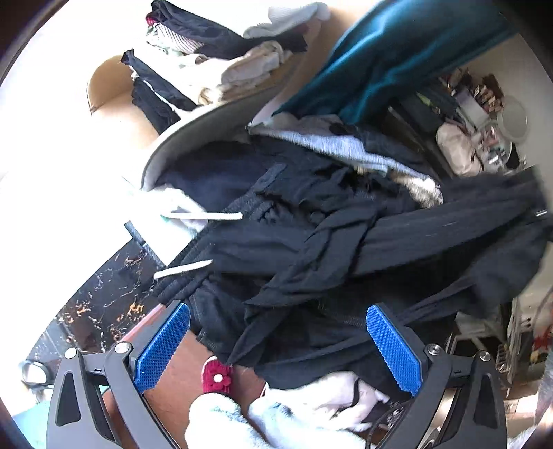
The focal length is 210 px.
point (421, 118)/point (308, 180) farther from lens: point (421, 118)
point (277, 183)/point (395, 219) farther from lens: point (277, 183)
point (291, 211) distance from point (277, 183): 46 mm
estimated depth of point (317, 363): 258 mm
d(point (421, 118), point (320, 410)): 726 mm
